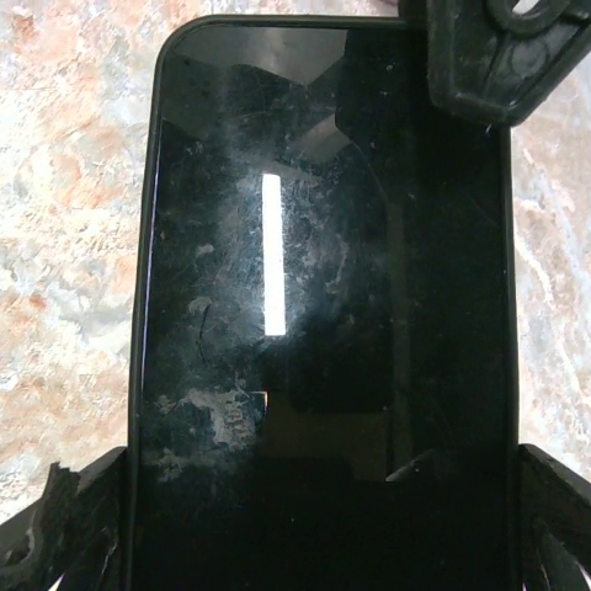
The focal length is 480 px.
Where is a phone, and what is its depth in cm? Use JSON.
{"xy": [324, 434], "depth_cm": 8.7}
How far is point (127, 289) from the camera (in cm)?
17.0
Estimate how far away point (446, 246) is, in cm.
9.2
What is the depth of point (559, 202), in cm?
31.3
